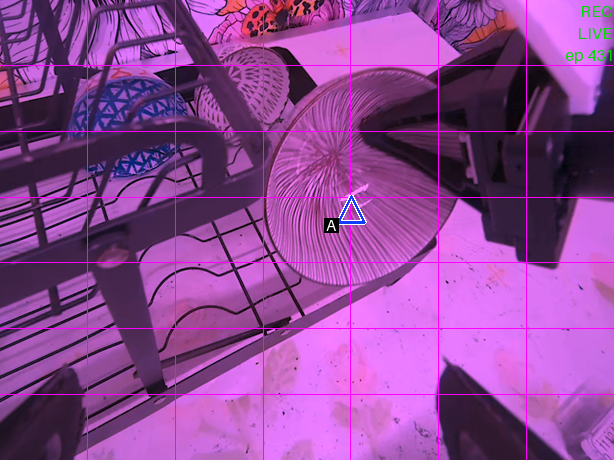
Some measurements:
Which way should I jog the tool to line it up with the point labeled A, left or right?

For the point labeled A, it's right.

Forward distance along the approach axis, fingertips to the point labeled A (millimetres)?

Close to 139 mm.

